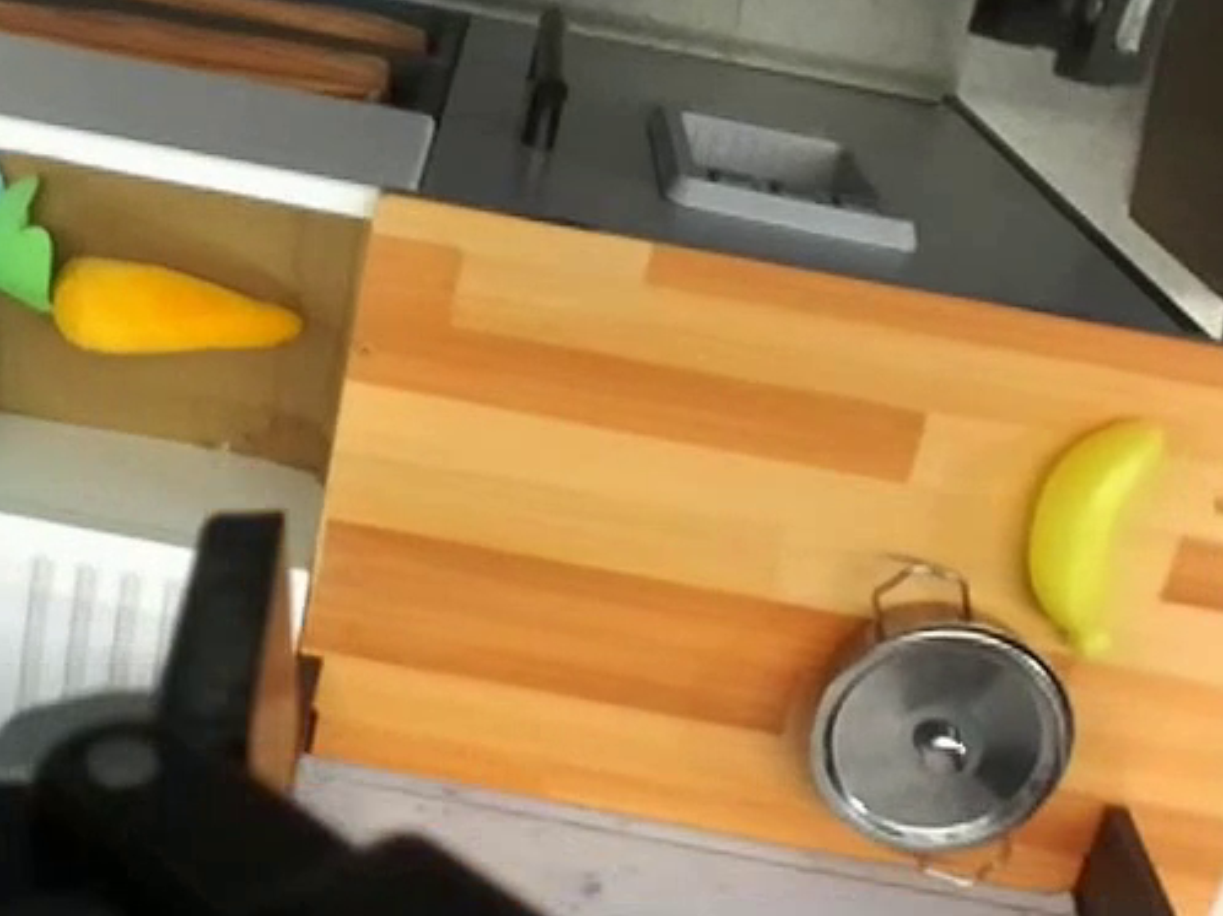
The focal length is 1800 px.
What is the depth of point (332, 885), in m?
0.09
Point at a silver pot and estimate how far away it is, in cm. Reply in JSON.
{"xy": [944, 706], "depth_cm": 72.1}
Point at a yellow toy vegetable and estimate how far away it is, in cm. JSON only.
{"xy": [138, 305], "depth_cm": 76.1}
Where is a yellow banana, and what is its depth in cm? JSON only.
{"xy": [1108, 465], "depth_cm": 68.2}
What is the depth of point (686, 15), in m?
1.24
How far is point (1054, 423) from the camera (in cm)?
69.7
